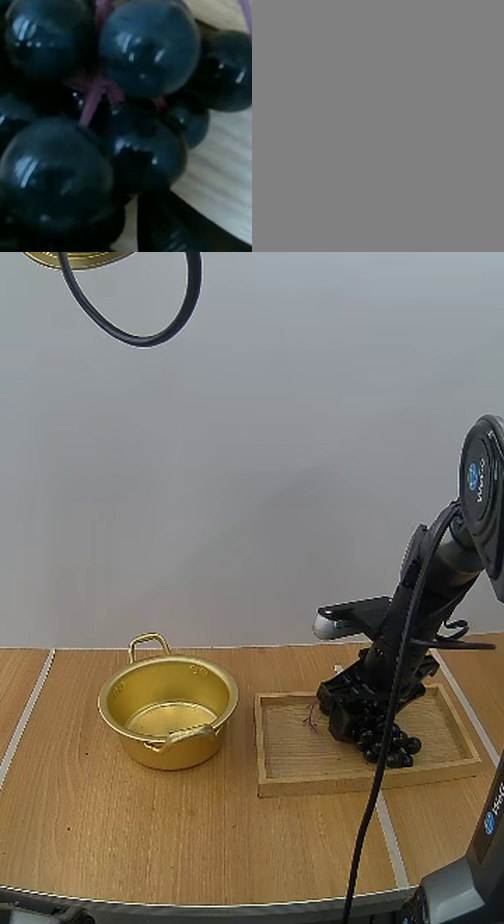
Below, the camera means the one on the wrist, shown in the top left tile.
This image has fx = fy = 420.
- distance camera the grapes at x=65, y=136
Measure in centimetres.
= 7.7
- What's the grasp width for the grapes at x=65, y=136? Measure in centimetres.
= 2.1
